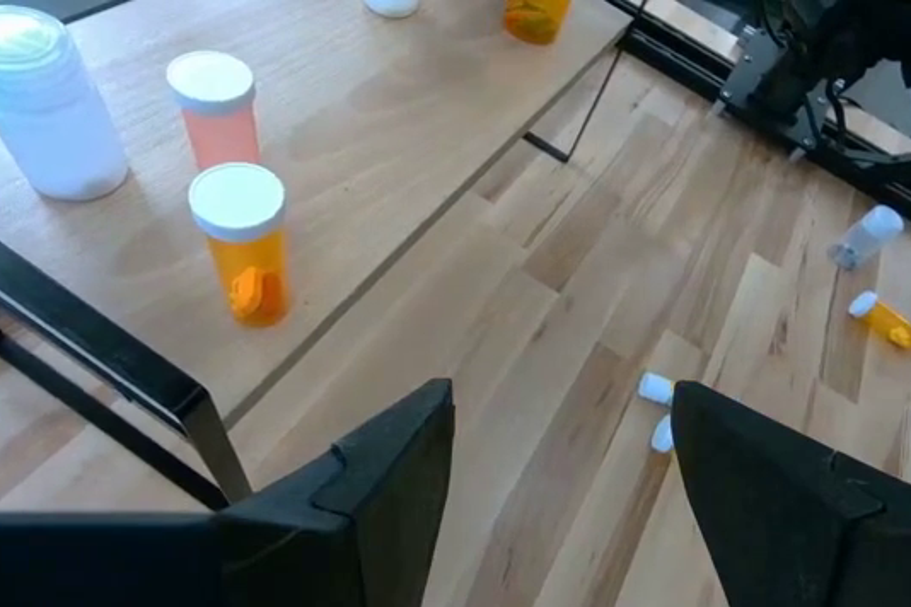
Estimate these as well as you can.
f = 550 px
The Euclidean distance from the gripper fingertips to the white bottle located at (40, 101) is 201 millimetres.
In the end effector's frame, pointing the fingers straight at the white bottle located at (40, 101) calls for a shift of 168 millimetres left and 59 millimetres up.
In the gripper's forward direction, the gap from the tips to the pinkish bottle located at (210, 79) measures 104 millimetres.
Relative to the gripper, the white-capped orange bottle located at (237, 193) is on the left.
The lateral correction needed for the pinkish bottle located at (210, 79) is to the left.
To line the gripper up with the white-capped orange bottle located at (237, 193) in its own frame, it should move 95 millimetres left and 33 millimetres up.
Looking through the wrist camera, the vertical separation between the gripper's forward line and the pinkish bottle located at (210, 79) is 66 millimetres up.
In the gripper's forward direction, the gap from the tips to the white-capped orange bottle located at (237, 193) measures 69 millimetres.
